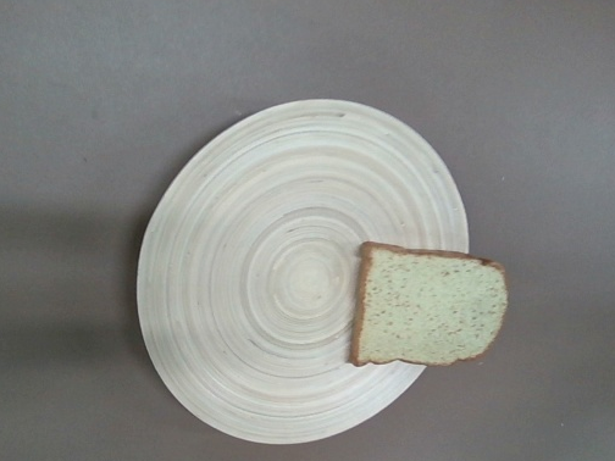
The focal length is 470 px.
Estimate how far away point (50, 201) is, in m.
0.336
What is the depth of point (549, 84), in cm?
46.2
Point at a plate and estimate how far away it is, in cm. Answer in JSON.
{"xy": [267, 268], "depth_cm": 40.6}
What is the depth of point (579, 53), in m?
0.463
